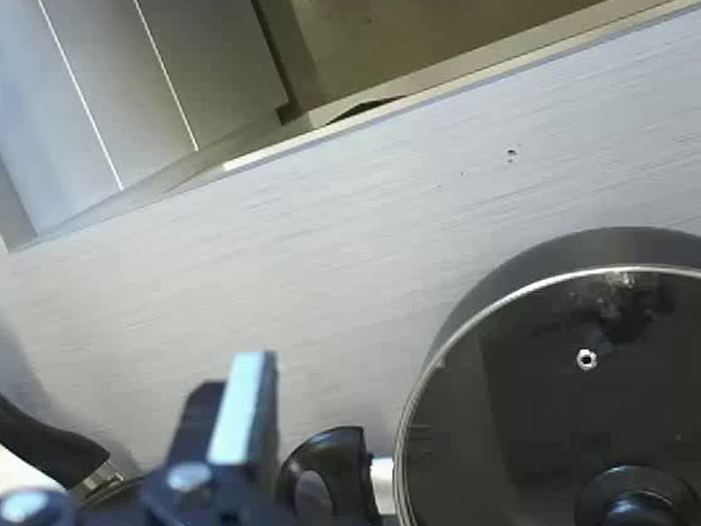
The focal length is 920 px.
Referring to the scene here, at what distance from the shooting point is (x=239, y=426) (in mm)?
129

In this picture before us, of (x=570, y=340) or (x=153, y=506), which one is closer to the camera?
(x=153, y=506)

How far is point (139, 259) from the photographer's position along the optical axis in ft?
2.038

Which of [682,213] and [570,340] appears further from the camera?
[682,213]

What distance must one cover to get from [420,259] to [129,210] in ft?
0.653

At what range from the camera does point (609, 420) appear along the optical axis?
0.476 m

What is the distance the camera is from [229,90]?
1.200 metres

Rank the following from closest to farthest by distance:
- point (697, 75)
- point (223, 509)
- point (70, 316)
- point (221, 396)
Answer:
point (223, 509)
point (221, 396)
point (697, 75)
point (70, 316)

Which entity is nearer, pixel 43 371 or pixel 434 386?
pixel 434 386

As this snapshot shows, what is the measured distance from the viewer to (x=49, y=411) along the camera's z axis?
68.0 centimetres

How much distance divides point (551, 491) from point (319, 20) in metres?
1.125

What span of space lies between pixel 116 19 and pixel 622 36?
0.611 meters

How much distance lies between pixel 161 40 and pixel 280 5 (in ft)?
1.540

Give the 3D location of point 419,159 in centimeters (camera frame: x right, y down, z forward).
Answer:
(4.1, -6.2, 55.2)

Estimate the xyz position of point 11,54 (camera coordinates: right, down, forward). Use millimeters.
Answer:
(-273, -168, 746)

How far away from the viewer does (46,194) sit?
2.331 ft

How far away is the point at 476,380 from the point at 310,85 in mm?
1082

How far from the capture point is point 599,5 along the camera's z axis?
1372 millimetres

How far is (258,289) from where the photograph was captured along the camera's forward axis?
0.606 m

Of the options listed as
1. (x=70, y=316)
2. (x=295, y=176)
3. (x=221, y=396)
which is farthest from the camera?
(x=70, y=316)

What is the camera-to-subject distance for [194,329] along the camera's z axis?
627 mm

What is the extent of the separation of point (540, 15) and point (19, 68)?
89.3cm

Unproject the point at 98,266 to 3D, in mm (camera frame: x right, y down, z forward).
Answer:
(-173, 3, 631)
